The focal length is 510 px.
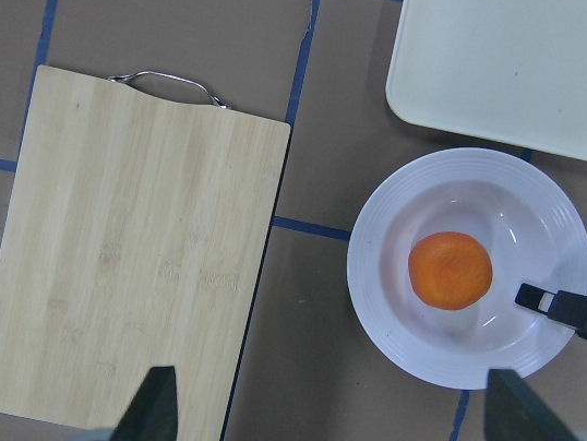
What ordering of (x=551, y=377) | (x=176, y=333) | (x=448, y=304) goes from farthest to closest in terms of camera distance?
(x=551, y=377) → (x=176, y=333) → (x=448, y=304)

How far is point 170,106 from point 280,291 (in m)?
0.210

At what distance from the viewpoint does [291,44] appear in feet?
1.592

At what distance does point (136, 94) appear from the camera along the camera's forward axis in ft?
1.546

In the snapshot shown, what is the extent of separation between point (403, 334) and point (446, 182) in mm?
156

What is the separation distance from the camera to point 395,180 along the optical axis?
0.469 metres

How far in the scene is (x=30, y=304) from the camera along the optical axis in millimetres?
478

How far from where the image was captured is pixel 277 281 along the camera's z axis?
508mm

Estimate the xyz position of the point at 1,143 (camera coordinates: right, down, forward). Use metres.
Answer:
(-0.277, -0.073, 0.473)

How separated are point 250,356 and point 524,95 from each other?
0.378 metres

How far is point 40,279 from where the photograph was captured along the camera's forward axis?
477 millimetres

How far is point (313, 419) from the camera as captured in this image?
0.521 metres

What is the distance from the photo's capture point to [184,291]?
0.490m

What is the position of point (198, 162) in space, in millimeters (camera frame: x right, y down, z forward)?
(-91, -56, 481)

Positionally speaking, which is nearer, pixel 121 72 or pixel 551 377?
pixel 121 72

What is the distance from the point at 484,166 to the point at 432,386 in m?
0.232

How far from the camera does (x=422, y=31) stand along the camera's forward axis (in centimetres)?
49.1

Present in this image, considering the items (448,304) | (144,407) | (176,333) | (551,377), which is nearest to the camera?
(144,407)

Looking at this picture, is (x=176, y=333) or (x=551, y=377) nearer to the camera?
(x=176, y=333)

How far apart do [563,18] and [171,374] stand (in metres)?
0.527

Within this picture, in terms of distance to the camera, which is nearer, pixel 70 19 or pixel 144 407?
pixel 144 407

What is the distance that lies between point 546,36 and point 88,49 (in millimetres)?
443

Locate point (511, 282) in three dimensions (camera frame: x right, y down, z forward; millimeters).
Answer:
(219, 62, 516)
